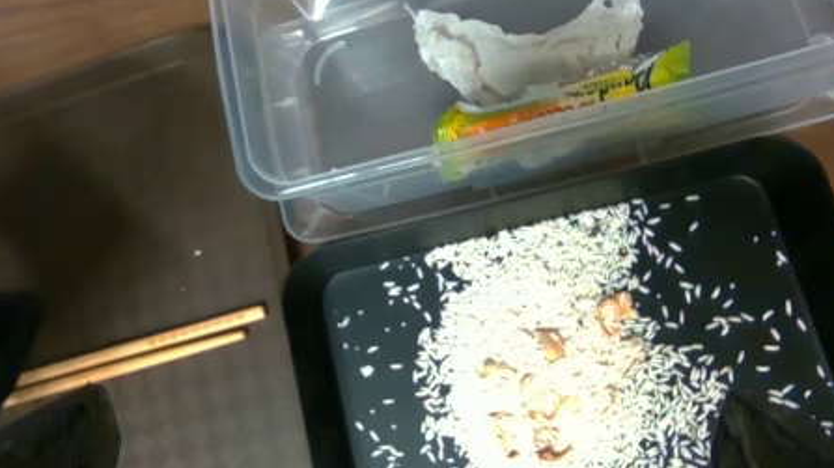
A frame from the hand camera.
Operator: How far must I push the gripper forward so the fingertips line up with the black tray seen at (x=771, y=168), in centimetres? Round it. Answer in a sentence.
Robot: The forward offset of the black tray seen at (x=771, y=168) from the gripper's fingertips along the tool axis is 22 centimetres.
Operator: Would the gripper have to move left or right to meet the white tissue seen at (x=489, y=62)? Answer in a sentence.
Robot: Relative to the end effector, the white tissue seen at (x=489, y=62) falls on the right.
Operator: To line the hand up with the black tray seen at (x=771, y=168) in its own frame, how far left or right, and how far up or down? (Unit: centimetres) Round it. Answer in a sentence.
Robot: The sideways and vertical offset from the gripper's axis to the black tray seen at (x=771, y=168) is 19 centimetres to the right and 3 centimetres down.
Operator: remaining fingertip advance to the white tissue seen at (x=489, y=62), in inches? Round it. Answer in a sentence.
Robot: Measured along the approach axis, the fingertips are short of the white tissue seen at (x=489, y=62) by 10 inches.
